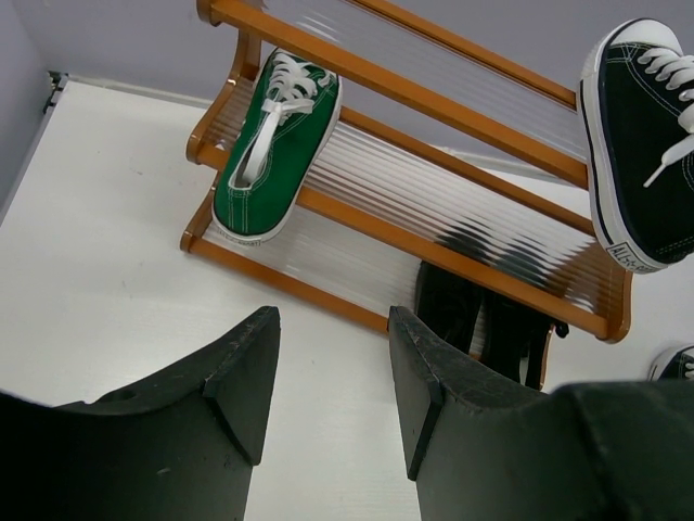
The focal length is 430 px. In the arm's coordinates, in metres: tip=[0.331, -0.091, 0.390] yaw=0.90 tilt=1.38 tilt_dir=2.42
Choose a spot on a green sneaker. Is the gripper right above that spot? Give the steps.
Green sneaker: pixel (268, 149)
Spot straight below the gripper: (262, 433)
Error right in the picture ≈ -0.028 m
Error up in the picture ≈ 0.205 m
Picture right, in the arm's axes = (cos(yaw), sin(yaw)) = (cos(0.90), sin(0.90)) = (0.622, 0.783)
Picture up, in the arm's axes = (-sin(yaw), cos(yaw)) = (-0.783, 0.622)
Move = error right * picture right + error up * picture up = -0.028 * (0.622, 0.783) + 0.205 * (-0.783, 0.622) = (-0.178, 0.106) m
Target = tip + move = (0.331, -0.091) + (-0.178, 0.106) = (0.153, 0.015) m
Length of the move = sqrt((-0.178)^2 + 0.106^2) = 0.207 m
Lined up (within 0.02 m)? 0.207 >= 0.02, so no
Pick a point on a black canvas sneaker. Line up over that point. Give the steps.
Black canvas sneaker: pixel (637, 78)
Spot straight below the gripper: (262, 433)
Error right in the picture ≈ 0.252 m
Error up in the picture ≈ 0.233 m
Picture right, in the arm's axes = (cos(yaw), sin(yaw)) = (cos(0.90), sin(0.90)) = (0.622, 0.783)
Picture up, in the arm's axes = (-sin(yaw), cos(yaw)) = (-0.783, 0.622)
Move = error right * picture right + error up * picture up = 0.252 * (0.622, 0.783) + 0.233 * (-0.783, 0.622) = (-0.026, 0.342) m
Target = tip + move = (0.331, -0.091) + (-0.026, 0.342) = (0.305, 0.251) m
Length of the move = sqrt((-0.026)^2 + 0.342^2) = 0.343 m
Lined up to begin with (within 0.02 m)? 0.343 >= 0.02, so no
